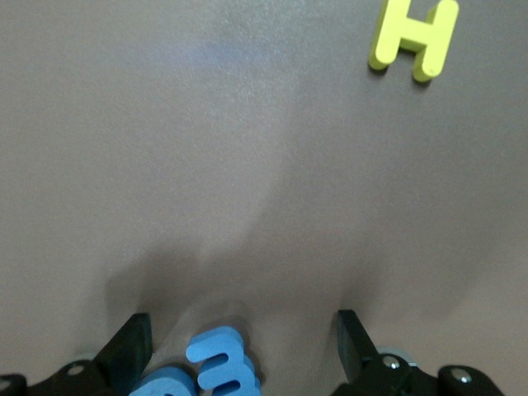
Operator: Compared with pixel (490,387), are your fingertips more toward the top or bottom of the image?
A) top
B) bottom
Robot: A
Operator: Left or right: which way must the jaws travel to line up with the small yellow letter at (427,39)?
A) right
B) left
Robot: A
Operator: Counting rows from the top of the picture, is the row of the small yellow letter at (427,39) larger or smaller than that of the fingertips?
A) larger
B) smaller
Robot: B
